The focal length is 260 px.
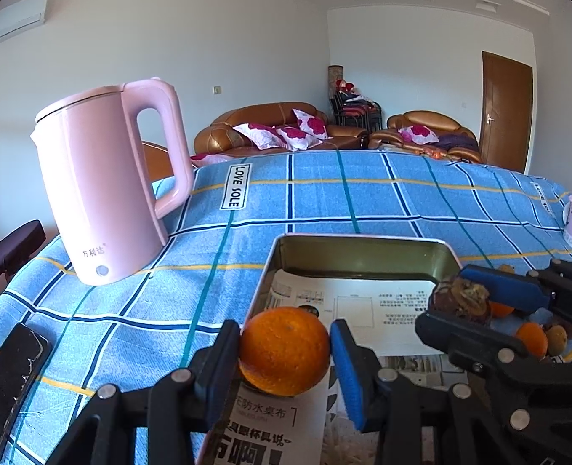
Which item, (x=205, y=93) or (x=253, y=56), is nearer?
(x=205, y=93)

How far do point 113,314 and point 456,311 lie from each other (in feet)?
0.855

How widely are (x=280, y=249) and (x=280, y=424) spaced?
13.9 centimetres

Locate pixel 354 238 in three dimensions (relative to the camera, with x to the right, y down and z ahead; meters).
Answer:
(0.055, 0.004, 0.204)

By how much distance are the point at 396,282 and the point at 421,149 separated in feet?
9.462

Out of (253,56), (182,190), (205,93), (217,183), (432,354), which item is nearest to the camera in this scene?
(432,354)

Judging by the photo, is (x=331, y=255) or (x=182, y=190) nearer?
(x=331, y=255)

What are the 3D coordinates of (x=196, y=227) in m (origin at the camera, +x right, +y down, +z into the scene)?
(-0.116, -0.008, 0.321)

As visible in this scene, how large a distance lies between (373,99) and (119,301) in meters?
4.434

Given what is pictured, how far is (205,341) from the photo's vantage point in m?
0.173

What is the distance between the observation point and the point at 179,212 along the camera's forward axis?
353 millimetres

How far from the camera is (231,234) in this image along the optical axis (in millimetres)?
302

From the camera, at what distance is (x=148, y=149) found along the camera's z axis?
99.4 centimetres

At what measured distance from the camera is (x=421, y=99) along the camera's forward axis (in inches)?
126.63

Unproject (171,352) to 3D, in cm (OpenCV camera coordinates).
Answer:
(-8.7, 8.7, 16.3)

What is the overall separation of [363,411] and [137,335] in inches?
7.38

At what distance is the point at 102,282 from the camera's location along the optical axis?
0.772ft

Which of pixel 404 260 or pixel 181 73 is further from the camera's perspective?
pixel 181 73

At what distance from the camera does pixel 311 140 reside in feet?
8.272

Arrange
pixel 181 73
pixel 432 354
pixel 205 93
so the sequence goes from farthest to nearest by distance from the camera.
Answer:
1. pixel 205 93
2. pixel 181 73
3. pixel 432 354

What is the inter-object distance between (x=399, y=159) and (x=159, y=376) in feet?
1.421

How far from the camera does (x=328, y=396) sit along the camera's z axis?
0.131 meters

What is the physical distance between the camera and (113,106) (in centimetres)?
19.6
